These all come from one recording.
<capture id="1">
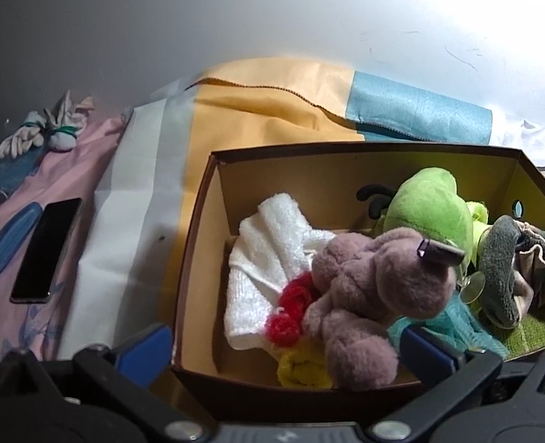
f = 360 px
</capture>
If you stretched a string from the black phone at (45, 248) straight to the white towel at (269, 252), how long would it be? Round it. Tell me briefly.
Roughly 0.32 m in a straight line.

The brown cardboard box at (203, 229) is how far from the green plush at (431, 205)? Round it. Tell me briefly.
roughly 0.17 m

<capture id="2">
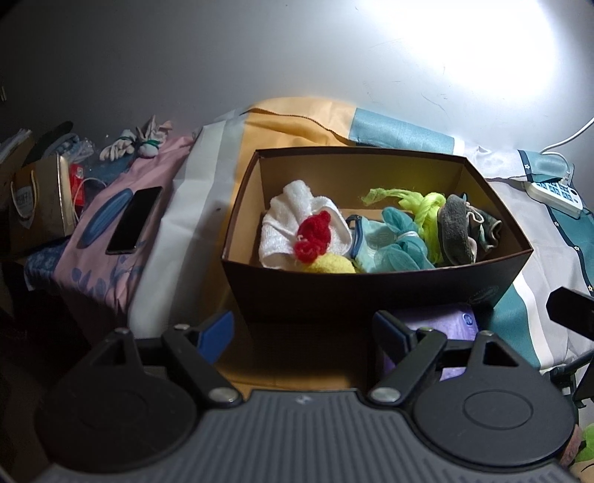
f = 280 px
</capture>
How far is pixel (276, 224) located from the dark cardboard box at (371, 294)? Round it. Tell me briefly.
My estimate is 0.17 m.

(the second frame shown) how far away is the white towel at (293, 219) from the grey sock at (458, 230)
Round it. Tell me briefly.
Approximately 0.21 m.

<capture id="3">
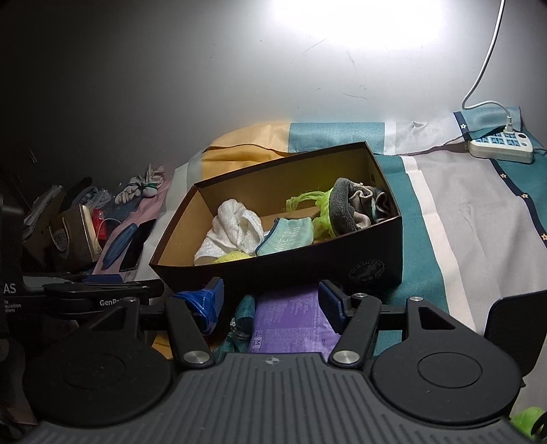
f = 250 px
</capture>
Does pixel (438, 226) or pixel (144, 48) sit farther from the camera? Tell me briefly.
My answer is pixel (144, 48).

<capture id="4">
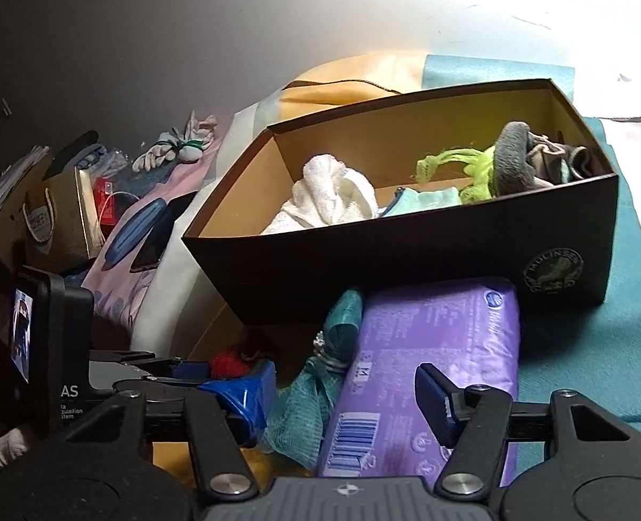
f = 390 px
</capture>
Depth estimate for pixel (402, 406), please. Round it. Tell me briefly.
Depth: 0.18 m.

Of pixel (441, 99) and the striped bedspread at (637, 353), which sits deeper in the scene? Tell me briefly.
Pixel (441, 99) lies farther out.

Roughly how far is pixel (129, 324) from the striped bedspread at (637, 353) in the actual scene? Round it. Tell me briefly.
About 0.57 m.

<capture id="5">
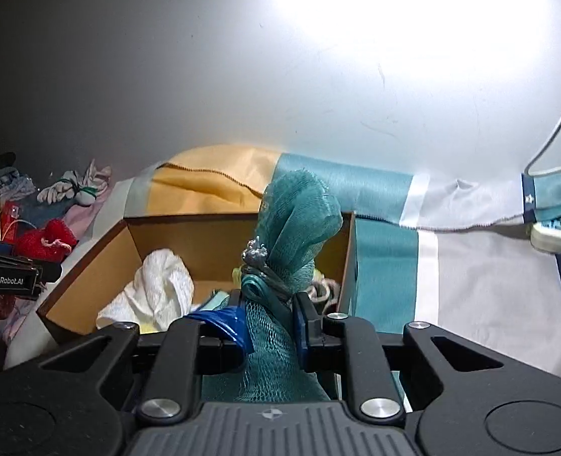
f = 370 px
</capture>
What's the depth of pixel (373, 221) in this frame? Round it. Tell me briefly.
0.57 m from the camera.

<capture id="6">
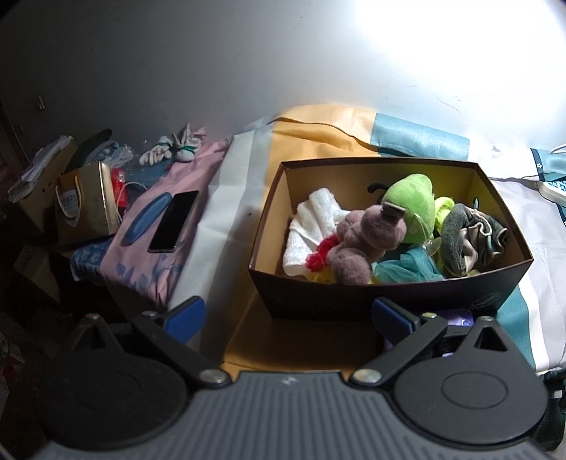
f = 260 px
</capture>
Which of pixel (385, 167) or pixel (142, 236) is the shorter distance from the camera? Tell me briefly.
Going with pixel (385, 167).

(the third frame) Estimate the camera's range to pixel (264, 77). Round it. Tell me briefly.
Around 0.56 m.

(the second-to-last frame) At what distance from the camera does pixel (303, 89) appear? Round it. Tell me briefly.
Estimated at 0.60 m.

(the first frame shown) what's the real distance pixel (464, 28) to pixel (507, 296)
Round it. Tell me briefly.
It comes to 0.42 m.

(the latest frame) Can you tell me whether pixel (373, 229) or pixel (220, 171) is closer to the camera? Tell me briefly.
Pixel (373, 229) is closer to the camera.

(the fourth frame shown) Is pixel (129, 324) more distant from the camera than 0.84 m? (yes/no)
no

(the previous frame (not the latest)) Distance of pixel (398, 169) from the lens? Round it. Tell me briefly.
Approximately 0.61 m.

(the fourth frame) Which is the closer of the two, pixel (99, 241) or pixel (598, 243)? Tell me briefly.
The closer one is pixel (598, 243).

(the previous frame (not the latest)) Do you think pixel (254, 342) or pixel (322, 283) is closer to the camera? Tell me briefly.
It looks like pixel (254, 342) is nearer.

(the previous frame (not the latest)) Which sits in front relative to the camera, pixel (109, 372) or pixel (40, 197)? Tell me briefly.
Pixel (109, 372) is closer.

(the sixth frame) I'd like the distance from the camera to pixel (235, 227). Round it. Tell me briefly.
Close to 0.45 m.

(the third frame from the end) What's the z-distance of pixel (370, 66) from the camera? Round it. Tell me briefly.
0.58 m.

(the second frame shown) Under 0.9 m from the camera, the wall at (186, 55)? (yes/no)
yes

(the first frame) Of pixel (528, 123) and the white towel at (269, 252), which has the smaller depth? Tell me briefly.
Going with the white towel at (269, 252).

